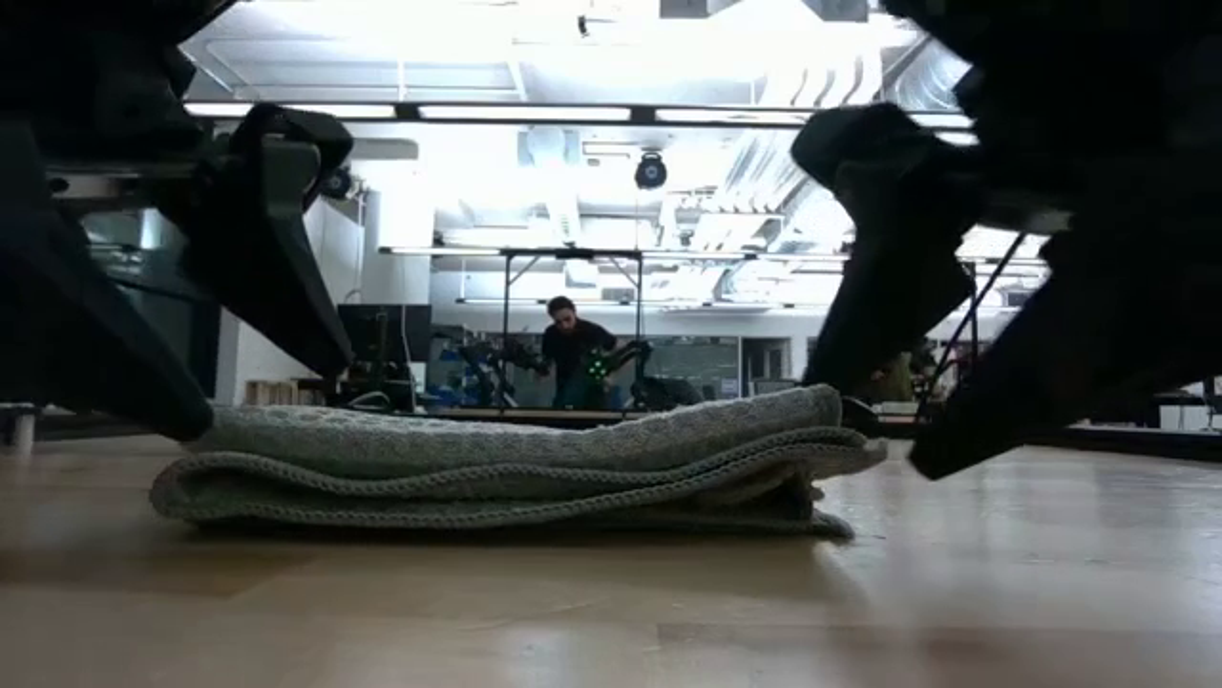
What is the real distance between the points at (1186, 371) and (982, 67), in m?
0.10
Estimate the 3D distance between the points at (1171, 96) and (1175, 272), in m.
0.04
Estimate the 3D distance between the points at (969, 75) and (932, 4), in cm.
3.7
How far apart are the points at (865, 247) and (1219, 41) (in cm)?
8.8
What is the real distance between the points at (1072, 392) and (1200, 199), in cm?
4.9
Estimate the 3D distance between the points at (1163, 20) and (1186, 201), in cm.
4.8
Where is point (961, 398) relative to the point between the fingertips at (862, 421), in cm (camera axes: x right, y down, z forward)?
1.3, -0.9, -2.6
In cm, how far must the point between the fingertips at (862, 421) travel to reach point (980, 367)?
3.6
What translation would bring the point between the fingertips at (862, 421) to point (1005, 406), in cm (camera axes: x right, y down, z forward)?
2.3, -0.7, -2.8
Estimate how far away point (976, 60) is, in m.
0.17
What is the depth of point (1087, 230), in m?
0.14
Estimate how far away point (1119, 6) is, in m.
0.13
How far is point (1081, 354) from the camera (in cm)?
14.5
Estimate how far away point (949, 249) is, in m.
0.20
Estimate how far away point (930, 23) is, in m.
0.17
